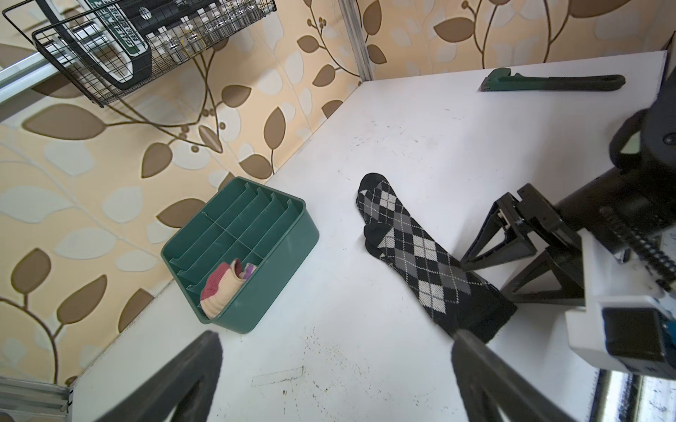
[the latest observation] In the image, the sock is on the right.
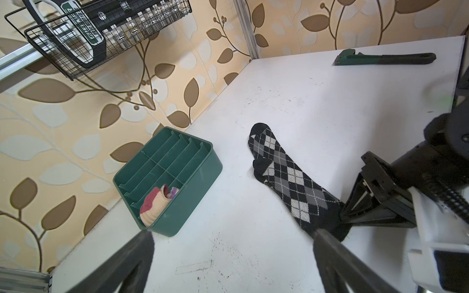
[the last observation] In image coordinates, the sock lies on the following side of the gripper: right.
